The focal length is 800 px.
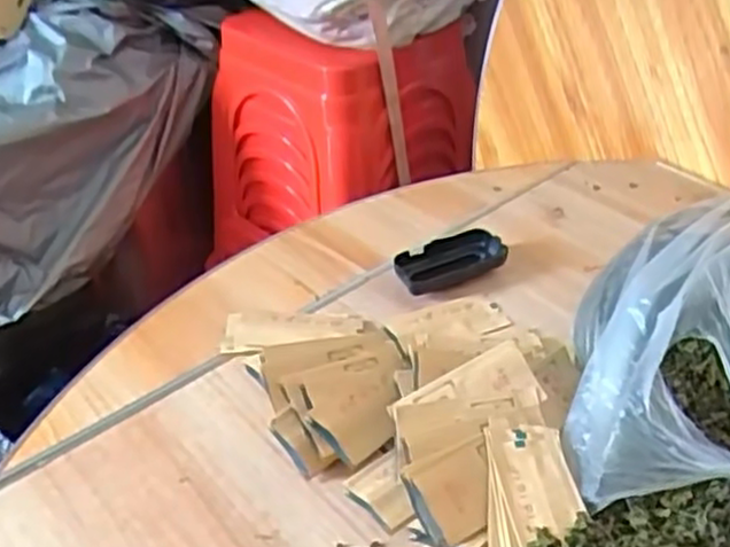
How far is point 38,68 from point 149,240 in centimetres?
44.2

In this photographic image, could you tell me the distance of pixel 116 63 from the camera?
1.211 metres

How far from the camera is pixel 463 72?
1.221 metres

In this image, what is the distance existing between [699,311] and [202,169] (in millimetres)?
972

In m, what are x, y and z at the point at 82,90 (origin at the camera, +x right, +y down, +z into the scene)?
(-0.419, -0.273, 1.186)

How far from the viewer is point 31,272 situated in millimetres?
1215

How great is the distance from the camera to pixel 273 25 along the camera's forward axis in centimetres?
117.3

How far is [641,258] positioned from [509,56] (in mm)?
546

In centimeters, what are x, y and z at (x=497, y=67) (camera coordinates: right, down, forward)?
(18.9, -29.4, 112.2)

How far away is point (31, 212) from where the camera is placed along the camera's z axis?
1172mm

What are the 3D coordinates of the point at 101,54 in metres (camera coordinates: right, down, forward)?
(-0.396, -0.330, 1.200)

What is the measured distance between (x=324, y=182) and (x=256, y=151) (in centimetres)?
12.1

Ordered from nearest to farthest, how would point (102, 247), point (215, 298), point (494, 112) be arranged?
1. point (215, 298)
2. point (494, 112)
3. point (102, 247)

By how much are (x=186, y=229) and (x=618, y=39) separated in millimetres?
862

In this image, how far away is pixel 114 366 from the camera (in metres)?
0.710

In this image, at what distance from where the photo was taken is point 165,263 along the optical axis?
1546mm

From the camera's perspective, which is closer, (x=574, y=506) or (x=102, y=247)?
(x=574, y=506)

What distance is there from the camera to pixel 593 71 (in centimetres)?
98.0

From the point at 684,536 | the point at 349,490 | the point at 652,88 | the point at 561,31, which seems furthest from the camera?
the point at 561,31

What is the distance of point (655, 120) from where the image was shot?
948mm

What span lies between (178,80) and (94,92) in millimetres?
143

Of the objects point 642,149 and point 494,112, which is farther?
point 494,112
